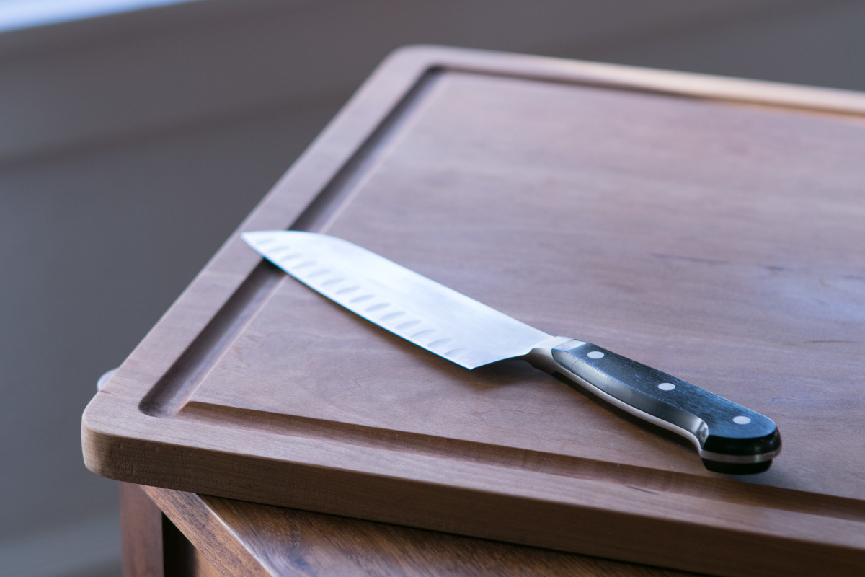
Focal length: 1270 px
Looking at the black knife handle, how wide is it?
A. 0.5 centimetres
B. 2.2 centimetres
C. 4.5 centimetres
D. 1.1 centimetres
B
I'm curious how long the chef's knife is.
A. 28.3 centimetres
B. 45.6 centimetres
A
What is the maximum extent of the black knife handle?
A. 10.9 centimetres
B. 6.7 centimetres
A
